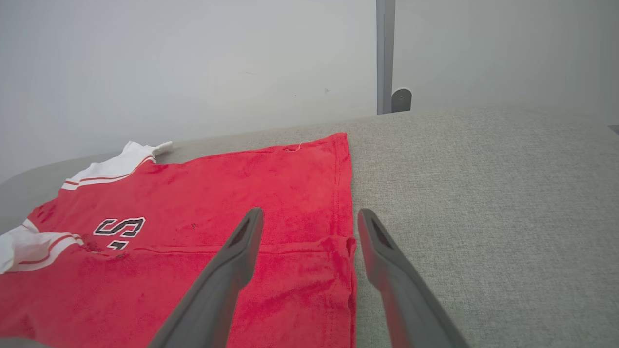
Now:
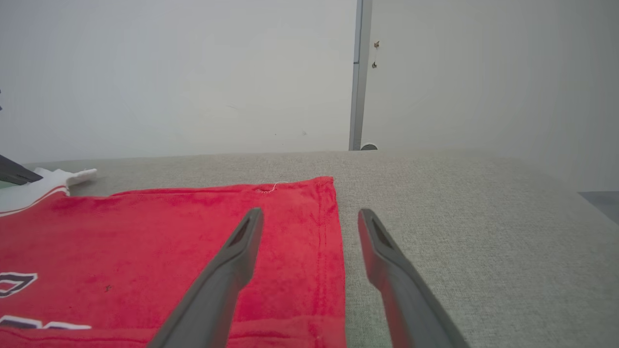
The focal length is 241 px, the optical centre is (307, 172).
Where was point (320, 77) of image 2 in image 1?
[338, 29]
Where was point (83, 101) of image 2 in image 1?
[109, 88]
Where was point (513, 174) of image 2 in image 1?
[562, 146]
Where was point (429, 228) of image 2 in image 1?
[449, 229]
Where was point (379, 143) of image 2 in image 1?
[412, 86]
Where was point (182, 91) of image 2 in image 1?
[195, 66]
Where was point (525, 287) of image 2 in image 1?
[541, 299]
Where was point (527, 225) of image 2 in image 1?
[563, 222]
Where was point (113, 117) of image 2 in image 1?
[140, 100]
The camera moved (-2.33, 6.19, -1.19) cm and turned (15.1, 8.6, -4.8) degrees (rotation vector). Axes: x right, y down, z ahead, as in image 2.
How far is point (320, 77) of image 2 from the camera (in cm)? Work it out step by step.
Same point in image 1: (338, 29)
Lens distortion: small
Without the rotation = (338, 29) rotated by (-15.1, -8.6, 4.8) degrees = (308, 107)
Shift in y = 107 − 77 = 30 px
Pixels from centre = 107 − 172 = -65 px
Depth = (focal length × move down − pixels from centre × move ahead) ÷ shift = (241 × 6.19 − (-65) × (-1.19)) ÷ 30 = (1491.79 − 77.35) ÷ 30 = 1414.44 ÷ 30 = 47.1 cm
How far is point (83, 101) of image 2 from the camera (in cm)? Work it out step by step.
Same point in image 1: (109, 88)
Lens distortion: too large to triangulate
Depth by eye ≈ 50.3 cm
